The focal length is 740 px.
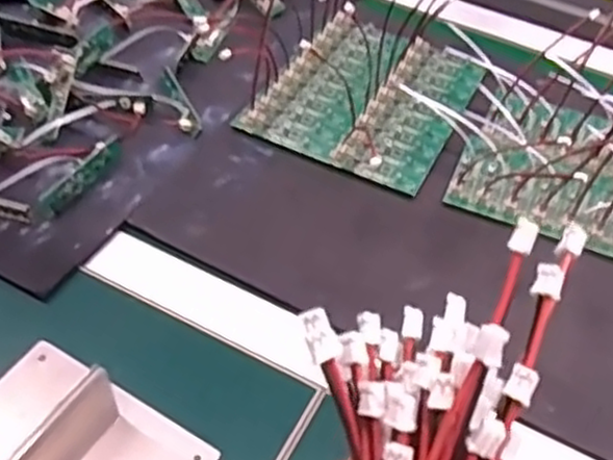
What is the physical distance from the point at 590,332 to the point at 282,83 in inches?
12.59

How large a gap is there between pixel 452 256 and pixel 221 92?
24.9cm

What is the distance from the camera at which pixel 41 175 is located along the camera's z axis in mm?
556

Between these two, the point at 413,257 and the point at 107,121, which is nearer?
the point at 413,257

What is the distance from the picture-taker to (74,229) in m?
0.532

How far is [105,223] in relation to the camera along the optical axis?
53.9 centimetres

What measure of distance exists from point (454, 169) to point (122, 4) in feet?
1.124

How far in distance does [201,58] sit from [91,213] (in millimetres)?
193

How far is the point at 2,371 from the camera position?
461 millimetres

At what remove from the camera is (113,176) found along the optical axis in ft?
1.861

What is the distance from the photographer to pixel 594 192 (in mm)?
576

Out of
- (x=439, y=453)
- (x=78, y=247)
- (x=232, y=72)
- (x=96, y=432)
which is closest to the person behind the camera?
(x=439, y=453)

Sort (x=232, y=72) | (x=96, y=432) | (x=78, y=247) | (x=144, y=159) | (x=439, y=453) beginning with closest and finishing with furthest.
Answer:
(x=439, y=453), (x=96, y=432), (x=78, y=247), (x=144, y=159), (x=232, y=72)

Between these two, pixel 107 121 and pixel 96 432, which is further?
pixel 107 121

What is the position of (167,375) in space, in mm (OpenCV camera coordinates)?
(-91, 95, 487)

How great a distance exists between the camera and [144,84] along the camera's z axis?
0.640 meters

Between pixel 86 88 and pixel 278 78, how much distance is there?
0.160 m

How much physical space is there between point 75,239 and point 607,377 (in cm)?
37.6

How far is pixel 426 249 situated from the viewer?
54.1 cm

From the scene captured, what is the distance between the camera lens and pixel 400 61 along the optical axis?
0.656m

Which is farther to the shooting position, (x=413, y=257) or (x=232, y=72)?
(x=232, y=72)

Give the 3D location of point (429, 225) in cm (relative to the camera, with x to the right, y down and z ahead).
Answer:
(9.3, -0.4, 55.3)

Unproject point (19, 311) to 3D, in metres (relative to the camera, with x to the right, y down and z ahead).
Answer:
(-0.189, 0.054, 0.490)
